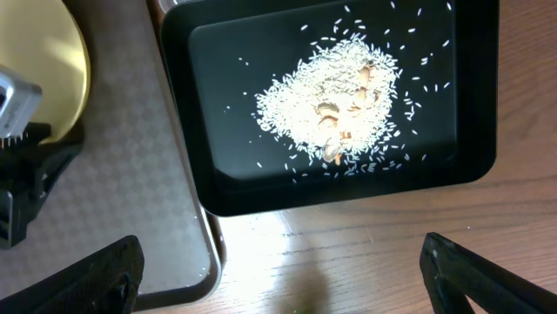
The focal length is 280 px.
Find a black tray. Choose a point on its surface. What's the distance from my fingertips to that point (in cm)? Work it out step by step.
Where the fingertips would meet: pixel (275, 259), depth ≈ 9.5 cm
Black tray: pixel (471, 104), depth ≈ 26.5 cm
Ahead = object depth - fingertip depth = 26.5 - 9.5 = 17.0 cm
Right of the fingertips ≈ 18.5 cm
Down from the fingertips ≈ -8.3 cm
Straight-line distance = √(ahead² + right² + down²) = √(17.0² + 18.5² + (-8.3)²) = 26.5 cm
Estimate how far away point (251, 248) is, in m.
0.321
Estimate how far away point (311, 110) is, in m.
0.278
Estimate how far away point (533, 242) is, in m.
0.316
